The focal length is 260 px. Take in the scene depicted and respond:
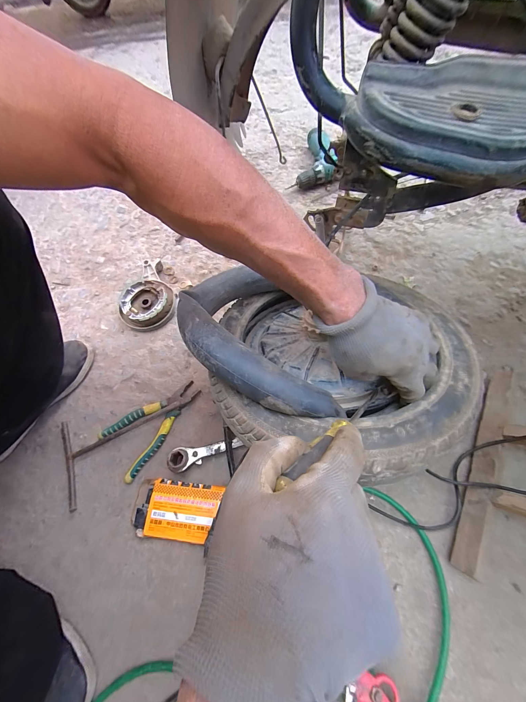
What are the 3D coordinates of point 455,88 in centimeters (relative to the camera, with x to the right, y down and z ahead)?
(17.5, -23.9, 24.2)

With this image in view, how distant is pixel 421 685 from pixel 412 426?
35.1 cm

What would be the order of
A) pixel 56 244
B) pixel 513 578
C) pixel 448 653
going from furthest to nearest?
pixel 56 244 > pixel 513 578 > pixel 448 653

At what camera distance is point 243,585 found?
0.127m

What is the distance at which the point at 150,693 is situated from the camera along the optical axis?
13.35 inches

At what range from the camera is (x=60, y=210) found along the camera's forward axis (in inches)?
30.70

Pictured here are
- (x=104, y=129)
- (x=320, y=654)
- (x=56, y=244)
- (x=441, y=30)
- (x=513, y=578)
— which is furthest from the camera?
(x=56, y=244)

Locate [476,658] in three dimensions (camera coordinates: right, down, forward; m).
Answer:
(0.270, 0.390, 0.339)

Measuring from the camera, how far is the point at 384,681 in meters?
0.322

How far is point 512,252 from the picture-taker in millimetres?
639

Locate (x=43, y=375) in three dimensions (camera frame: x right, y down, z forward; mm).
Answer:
(-316, 35, 370)

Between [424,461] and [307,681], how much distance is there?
20.3 centimetres

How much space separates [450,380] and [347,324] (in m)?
0.159

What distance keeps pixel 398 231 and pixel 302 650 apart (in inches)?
31.06

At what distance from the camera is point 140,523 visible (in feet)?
1.323

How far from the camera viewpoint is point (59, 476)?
1.481ft

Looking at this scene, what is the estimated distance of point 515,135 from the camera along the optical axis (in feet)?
0.723

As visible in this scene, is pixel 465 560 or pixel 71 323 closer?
pixel 465 560

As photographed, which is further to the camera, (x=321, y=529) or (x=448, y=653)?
(x=448, y=653)

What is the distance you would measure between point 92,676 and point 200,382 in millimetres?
415

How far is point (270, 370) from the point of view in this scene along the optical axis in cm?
27.8

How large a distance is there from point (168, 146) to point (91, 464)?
50.4 centimetres

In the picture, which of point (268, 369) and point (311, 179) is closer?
point (268, 369)
